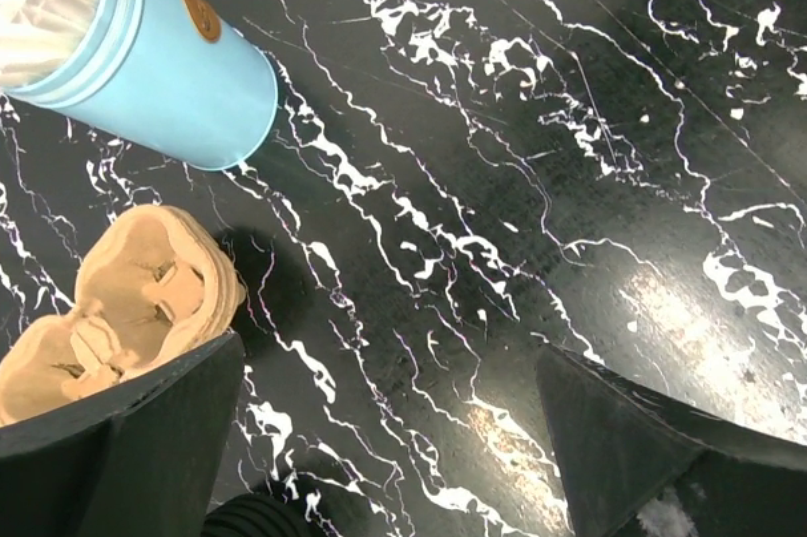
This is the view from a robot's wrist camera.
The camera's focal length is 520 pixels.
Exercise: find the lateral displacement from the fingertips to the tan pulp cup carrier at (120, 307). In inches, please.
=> 8 in to the left, roughly.
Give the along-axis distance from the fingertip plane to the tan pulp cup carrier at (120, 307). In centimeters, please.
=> Approx. 14 cm.
